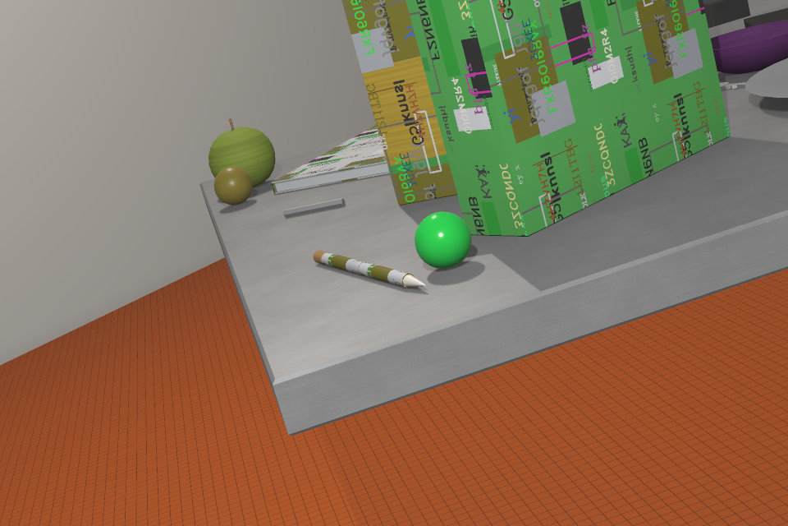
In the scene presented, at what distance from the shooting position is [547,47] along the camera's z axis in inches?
27.75

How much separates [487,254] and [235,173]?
428 mm

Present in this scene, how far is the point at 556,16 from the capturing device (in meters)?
0.709

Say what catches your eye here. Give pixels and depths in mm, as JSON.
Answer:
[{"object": "ball", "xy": [442, 240], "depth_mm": 665}]

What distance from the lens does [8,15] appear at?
3.819m

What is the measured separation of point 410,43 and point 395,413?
66.75 inches

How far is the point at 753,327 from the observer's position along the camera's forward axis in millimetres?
2395

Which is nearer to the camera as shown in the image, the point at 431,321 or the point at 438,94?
the point at 431,321

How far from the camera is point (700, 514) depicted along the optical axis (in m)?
1.766

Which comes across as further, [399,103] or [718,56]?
[718,56]

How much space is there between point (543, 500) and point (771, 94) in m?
1.212

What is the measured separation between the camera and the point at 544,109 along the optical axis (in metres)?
0.705

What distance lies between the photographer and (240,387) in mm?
2911

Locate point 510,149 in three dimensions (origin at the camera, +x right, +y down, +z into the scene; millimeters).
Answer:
(66, -64, 690)

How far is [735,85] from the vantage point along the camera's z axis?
0.966m

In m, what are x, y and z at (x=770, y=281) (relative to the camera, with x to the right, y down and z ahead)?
(0.813, 0.040, 2.621)

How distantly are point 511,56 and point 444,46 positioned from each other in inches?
1.55

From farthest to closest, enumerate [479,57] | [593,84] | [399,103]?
[399,103]
[593,84]
[479,57]
